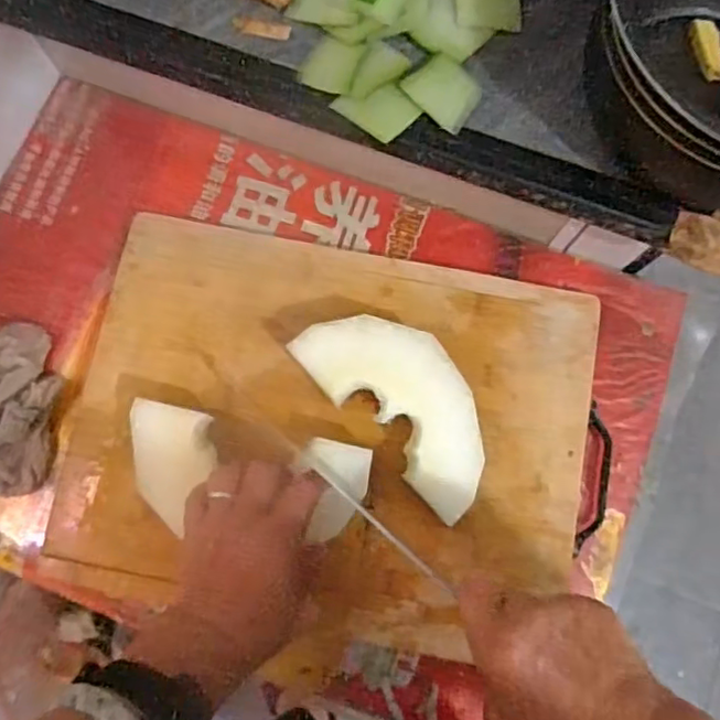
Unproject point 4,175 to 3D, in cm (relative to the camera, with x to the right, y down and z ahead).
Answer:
(-31.9, -16.5, 57.9)

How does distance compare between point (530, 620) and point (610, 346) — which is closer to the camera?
point (530, 620)

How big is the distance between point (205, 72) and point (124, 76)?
0.637 feet

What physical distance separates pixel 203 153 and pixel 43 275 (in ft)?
0.58

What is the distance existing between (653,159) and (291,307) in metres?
0.29

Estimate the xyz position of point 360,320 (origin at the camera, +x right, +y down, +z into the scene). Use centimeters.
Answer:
(0.0, -3.1, 50.3)

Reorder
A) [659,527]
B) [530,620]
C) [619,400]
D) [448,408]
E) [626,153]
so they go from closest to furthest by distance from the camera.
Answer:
[530,620] < [626,153] < [448,408] < [619,400] < [659,527]

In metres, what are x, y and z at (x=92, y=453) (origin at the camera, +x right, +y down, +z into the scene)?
(-0.213, 0.074, 0.524)

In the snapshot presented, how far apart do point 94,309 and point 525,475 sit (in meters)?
0.38

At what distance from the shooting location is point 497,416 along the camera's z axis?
0.54 metres

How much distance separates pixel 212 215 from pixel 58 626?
754 millimetres

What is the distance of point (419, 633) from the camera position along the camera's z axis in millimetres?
524

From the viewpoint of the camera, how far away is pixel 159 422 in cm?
48.5

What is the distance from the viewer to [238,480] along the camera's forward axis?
17.84 inches

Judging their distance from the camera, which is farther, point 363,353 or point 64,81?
point 64,81

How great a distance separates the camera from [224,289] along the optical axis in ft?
1.79

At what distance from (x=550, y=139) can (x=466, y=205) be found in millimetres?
149

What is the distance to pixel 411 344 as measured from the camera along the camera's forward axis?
494 mm

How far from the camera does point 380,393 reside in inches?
19.55

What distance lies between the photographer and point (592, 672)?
0.33 metres

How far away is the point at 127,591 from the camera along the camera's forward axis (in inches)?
20.39

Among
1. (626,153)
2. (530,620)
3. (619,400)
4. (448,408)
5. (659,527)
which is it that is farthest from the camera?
(659,527)

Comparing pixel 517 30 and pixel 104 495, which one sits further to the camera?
pixel 104 495
